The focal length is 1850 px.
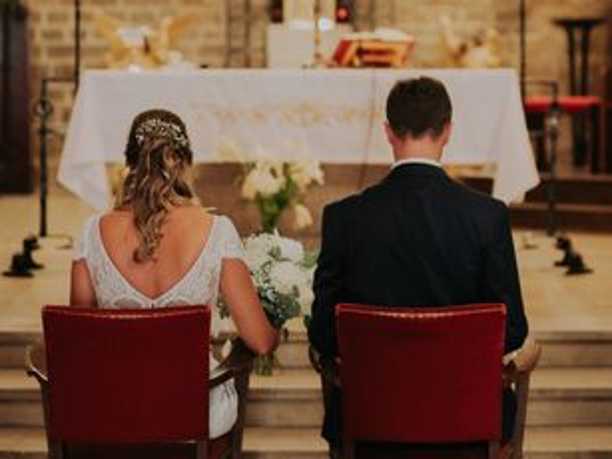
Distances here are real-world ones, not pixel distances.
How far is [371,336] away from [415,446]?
0.37 m

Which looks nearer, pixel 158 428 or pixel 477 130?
pixel 158 428

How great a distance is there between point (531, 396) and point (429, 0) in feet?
29.6

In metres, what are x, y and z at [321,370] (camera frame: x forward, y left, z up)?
(4.74, -0.04, -0.36)

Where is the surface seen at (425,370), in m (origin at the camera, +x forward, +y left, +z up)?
(4.41, -0.29, -0.34)

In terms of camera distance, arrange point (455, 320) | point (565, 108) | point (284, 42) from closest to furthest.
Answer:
point (455, 320)
point (284, 42)
point (565, 108)

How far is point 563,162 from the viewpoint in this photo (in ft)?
48.2

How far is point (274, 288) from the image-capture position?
204 inches

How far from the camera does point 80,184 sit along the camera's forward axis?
855 cm

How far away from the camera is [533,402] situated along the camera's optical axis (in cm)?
662

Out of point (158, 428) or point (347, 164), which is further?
point (347, 164)

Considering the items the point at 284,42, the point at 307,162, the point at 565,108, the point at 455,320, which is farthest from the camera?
the point at 565,108

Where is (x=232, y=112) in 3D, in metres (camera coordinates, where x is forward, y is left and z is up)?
(8.66, 0.35, 0.55)

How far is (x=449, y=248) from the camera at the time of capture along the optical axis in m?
4.63

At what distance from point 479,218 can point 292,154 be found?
3689mm

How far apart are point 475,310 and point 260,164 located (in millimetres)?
3608

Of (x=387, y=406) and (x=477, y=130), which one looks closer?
(x=387, y=406)

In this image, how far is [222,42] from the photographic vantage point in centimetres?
1528

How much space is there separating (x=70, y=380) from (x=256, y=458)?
183 cm

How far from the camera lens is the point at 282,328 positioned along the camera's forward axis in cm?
530

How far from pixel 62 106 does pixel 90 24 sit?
0.72 m

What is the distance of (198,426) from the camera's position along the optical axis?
4.59 metres

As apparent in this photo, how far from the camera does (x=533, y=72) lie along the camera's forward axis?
50.1ft
